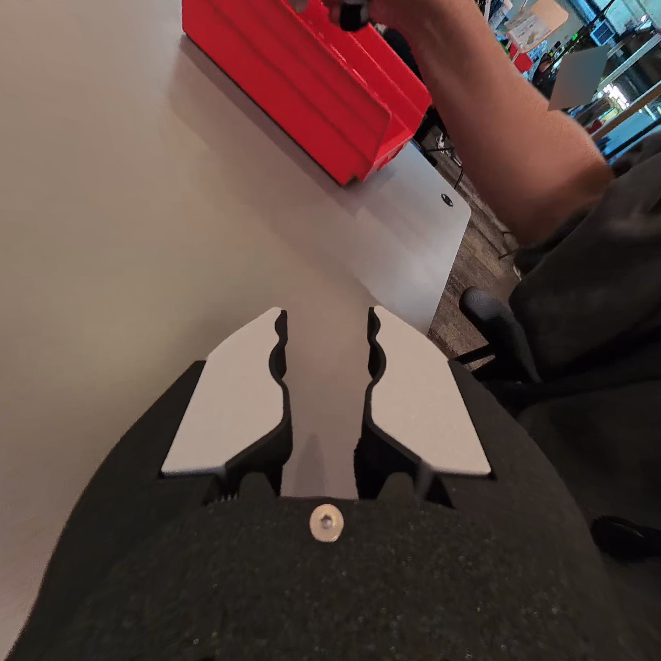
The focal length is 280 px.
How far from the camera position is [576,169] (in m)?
0.248

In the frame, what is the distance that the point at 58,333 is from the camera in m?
0.159

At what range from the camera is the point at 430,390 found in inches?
3.19

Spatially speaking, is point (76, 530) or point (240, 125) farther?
point (240, 125)

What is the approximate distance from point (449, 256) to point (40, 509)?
0.508 metres

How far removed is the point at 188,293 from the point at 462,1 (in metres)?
0.348

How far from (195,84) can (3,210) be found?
0.251 m

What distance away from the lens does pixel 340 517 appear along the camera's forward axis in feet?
0.164

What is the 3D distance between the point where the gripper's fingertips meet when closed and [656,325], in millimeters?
293

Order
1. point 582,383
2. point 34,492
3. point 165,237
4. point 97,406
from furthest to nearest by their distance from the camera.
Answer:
point 582,383 → point 165,237 → point 97,406 → point 34,492

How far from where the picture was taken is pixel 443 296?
1749 mm

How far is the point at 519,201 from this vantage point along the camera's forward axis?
0.263 m

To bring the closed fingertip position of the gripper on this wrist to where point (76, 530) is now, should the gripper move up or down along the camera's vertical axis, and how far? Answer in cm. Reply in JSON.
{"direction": "down", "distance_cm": 4.7}

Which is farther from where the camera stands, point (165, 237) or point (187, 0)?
point (187, 0)

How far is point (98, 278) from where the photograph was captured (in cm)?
18.2

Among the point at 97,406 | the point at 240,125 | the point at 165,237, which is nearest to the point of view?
the point at 97,406

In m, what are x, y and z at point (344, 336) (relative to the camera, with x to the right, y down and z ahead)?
(0.013, 0.006, 0.269)

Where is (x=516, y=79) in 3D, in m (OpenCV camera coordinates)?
(0.164, -0.221, 0.244)

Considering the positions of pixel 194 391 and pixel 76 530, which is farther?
pixel 194 391

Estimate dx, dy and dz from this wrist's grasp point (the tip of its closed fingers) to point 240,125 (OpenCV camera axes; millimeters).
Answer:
(-103, -228, 178)

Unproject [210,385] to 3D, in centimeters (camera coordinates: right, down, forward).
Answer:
(-3.6, 1.6, 8.3)

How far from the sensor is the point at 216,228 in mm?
245

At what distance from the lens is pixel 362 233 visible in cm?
35.7

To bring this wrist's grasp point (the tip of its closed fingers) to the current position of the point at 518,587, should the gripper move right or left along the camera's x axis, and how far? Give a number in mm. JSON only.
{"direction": "right", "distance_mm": 29}

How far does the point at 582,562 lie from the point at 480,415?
1.24 inches

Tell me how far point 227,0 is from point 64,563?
18.07 inches

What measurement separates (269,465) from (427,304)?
33.3 centimetres
